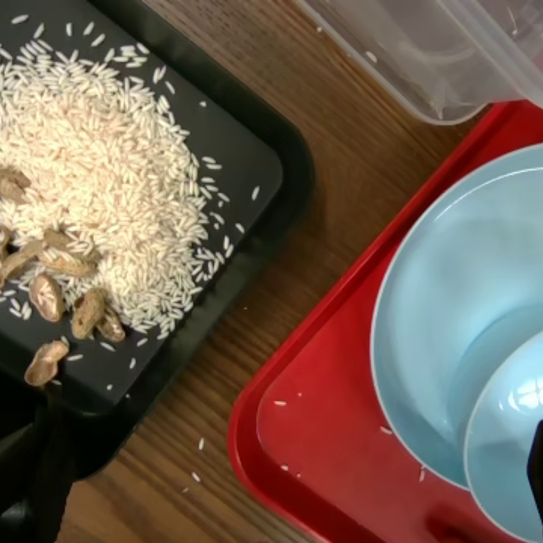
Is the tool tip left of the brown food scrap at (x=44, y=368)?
no
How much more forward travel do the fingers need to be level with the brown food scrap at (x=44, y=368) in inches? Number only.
4.8
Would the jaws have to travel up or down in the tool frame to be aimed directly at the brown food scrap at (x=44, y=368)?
down
